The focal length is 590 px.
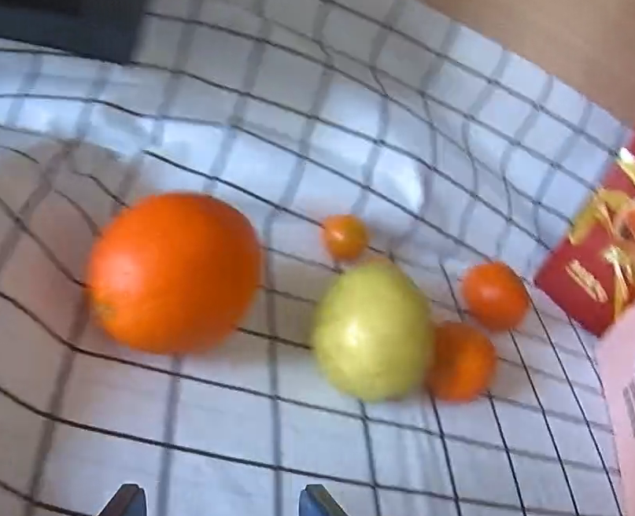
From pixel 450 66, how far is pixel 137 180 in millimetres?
259

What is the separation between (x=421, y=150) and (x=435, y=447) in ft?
0.703

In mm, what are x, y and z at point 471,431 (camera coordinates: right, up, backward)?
(88, -93, -312)

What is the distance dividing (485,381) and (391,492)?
0.090m

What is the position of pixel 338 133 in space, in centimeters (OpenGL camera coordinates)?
(1.6, 8.5, -39.6)

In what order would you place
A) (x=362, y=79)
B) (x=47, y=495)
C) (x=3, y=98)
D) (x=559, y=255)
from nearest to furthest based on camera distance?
(x=47, y=495), (x=3, y=98), (x=362, y=79), (x=559, y=255)

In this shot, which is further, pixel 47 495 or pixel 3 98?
pixel 3 98

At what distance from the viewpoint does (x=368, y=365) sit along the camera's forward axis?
264 mm

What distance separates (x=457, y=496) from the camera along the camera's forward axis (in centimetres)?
26.8

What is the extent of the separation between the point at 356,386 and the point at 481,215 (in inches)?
9.25

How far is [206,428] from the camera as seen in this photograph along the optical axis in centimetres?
23.7

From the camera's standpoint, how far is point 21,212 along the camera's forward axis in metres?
0.244

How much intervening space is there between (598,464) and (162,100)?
372 millimetres

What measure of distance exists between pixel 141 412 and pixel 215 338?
0.150 feet

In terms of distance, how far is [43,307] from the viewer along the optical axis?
23.5cm

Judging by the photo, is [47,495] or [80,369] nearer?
[47,495]

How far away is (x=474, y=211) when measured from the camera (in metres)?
0.449

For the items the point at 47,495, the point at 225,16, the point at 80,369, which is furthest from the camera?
the point at 225,16

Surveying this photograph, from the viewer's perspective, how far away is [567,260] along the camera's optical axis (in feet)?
1.588

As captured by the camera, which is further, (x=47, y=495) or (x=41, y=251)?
(x=41, y=251)

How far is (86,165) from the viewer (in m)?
0.318

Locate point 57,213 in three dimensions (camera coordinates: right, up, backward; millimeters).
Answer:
(-125, 25, -268)

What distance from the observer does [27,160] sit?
261 mm
